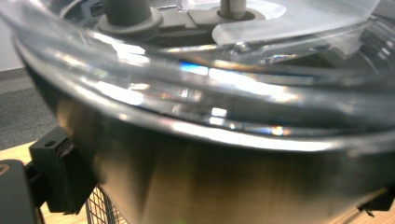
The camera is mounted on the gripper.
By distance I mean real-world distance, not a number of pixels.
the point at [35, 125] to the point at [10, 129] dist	0.12 metres
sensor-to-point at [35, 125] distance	1.15 metres
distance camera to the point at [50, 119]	1.19 metres
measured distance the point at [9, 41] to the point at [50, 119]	0.64 metres
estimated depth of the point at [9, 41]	1.32 metres
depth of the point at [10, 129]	1.12 metres
